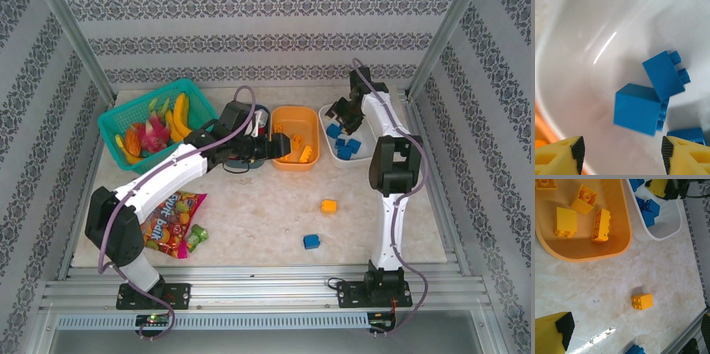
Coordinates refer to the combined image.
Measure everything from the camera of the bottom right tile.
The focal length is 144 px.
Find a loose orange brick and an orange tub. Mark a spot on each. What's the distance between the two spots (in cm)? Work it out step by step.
Loose orange brick: pixel (642, 301), depth ≈ 33.6 cm
Orange tub: pixel (626, 233), depth ≈ 29.0 cm
Gap in the image plane ≈ 15.1 cm
Depth gap = 33.6 - 29.0 = 4.6 cm
Distance = √(gap in the image plane² + depth gap²) = √(15.1² + 4.6²) = 15.8 cm
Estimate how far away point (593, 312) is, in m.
0.29
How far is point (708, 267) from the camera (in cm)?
62.7
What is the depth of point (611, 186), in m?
0.30
